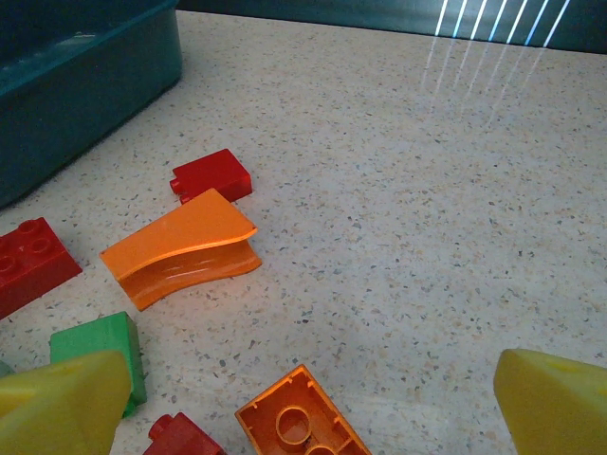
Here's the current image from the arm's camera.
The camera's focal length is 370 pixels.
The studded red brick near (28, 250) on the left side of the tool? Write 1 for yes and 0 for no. 1
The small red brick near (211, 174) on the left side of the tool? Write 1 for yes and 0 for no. 1
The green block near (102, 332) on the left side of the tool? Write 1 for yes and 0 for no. 1
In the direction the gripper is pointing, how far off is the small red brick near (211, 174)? 14.9 centimetres.
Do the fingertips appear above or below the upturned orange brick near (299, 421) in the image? Above.
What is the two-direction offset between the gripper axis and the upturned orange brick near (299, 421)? 0.4 centimetres left, then 5.1 centimetres down.
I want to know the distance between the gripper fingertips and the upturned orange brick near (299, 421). 5.6 centimetres.
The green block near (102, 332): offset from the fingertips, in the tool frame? 9.0 centimetres left, then 3.9 centimetres down, then 5.6 centimetres forward.
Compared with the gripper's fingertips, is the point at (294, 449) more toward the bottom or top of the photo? Bottom.
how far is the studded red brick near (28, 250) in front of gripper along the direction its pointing 9.1 centimetres.
